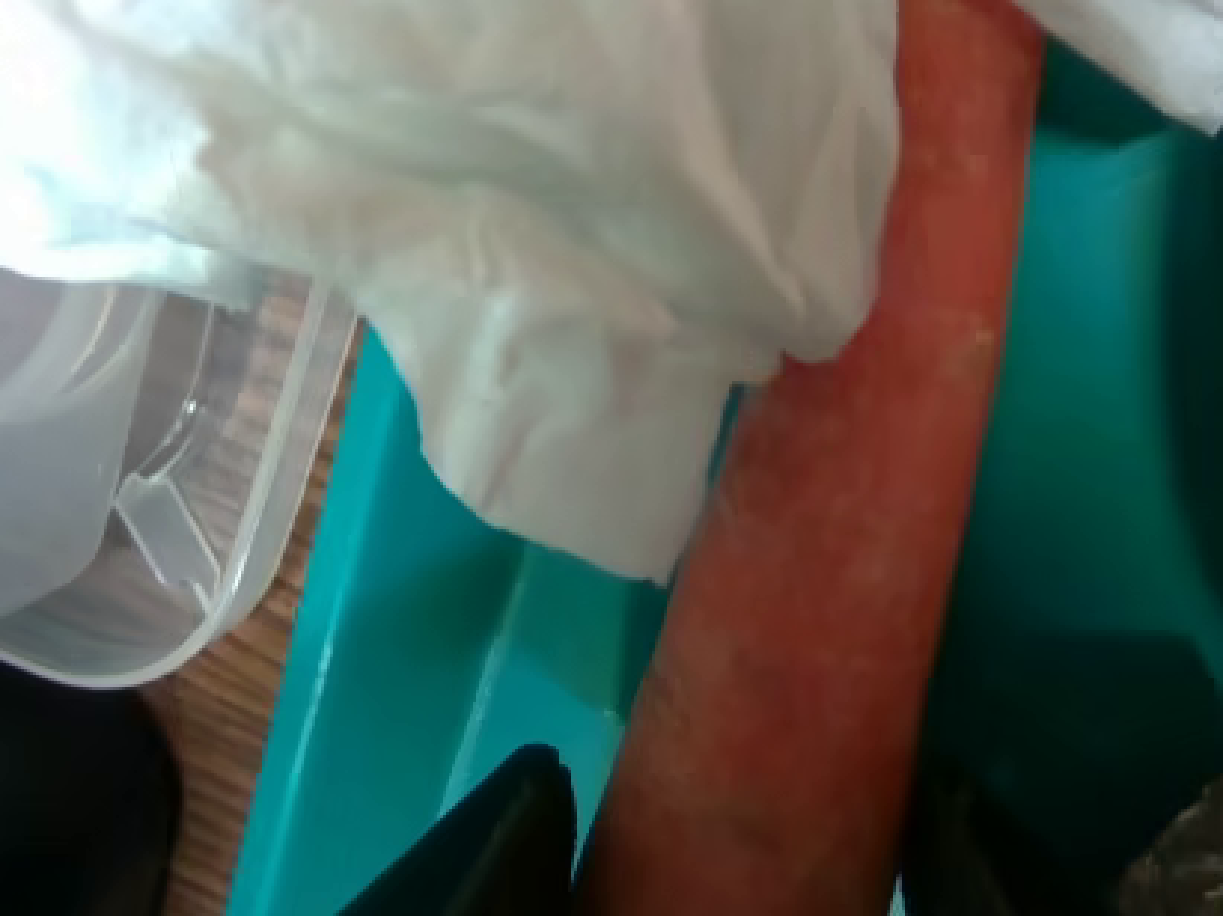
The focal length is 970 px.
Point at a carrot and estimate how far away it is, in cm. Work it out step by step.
Position in the image: (742, 855)
Opposite edges: (731, 448), (969, 505)
Size in pixels = sqrt((969 - 731)^2 + (505 - 448)^2) = 245 px
Physical size: about 2.0 cm
Depth = focal length * physical size / size in pixels = 970 * 2.0 / 245 = 7.9 cm
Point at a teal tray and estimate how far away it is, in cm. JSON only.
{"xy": [1170, 584], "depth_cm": 9.2}
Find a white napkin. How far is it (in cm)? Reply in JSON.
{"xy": [531, 123], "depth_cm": 5.2}
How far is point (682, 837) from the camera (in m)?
0.08
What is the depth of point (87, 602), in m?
0.11
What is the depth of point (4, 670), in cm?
11.3
